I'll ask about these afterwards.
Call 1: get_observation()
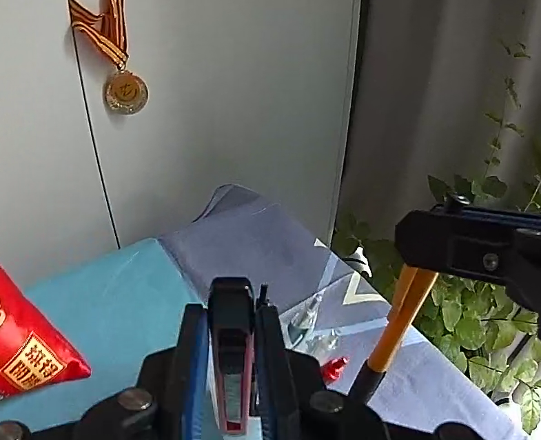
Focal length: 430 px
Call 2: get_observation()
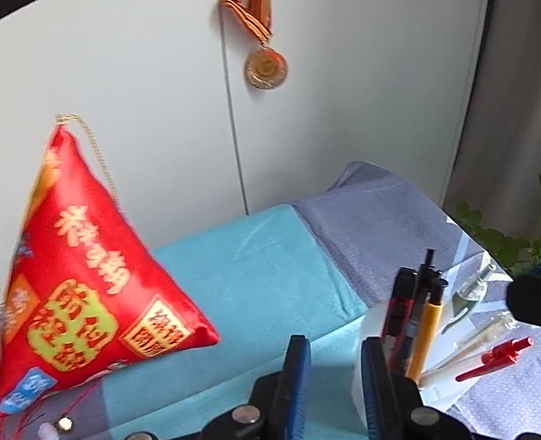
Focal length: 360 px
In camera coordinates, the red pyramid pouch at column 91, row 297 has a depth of twenty-one centimetres.
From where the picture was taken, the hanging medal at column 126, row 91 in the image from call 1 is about fifty-five centimetres away.
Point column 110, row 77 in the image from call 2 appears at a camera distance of forty-three centimetres.
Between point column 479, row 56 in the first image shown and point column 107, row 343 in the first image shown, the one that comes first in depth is point column 107, row 343 in the first image shown.
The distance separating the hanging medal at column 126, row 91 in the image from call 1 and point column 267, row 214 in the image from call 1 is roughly twenty-six centimetres.
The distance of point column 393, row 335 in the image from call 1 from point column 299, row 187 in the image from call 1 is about seventy-eight centimetres.
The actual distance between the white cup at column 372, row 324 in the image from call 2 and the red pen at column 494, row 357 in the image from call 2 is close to seven centimetres.
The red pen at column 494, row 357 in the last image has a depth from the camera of fourteen centimetres.
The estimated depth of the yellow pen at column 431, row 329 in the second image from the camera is seventeen centimetres.
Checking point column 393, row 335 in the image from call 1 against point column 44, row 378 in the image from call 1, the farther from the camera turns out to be point column 44, row 378 in the image from call 1.
